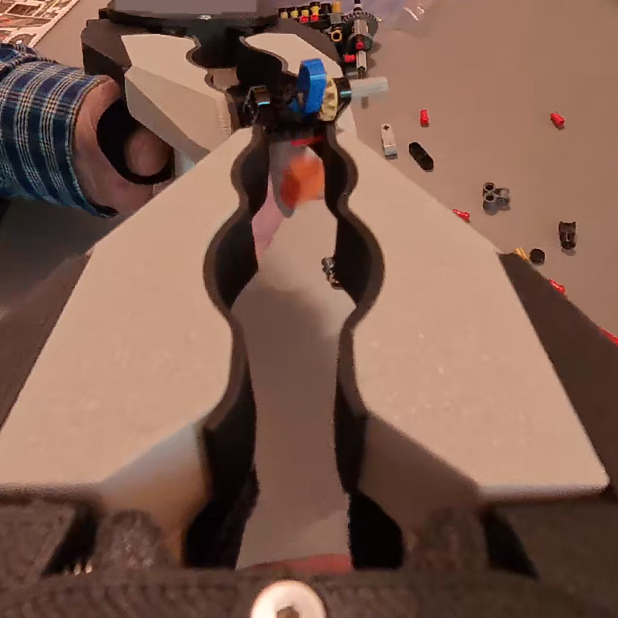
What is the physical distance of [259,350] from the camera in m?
0.345

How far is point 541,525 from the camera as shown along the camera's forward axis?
66mm

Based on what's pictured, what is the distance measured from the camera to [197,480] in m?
0.075

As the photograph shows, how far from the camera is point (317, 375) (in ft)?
1.096

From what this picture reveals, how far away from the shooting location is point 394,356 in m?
0.081

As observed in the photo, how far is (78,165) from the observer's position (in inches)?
11.91

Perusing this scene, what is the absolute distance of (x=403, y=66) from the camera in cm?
43.6
